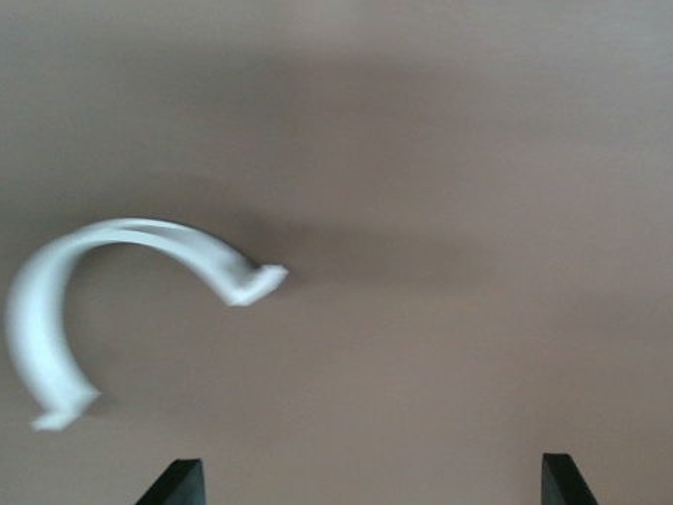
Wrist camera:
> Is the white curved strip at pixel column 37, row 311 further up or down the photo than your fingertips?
Up.
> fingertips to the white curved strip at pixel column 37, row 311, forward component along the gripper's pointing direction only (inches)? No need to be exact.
Around 8 in.
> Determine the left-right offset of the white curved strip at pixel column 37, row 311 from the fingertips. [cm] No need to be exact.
Left by 23 cm.
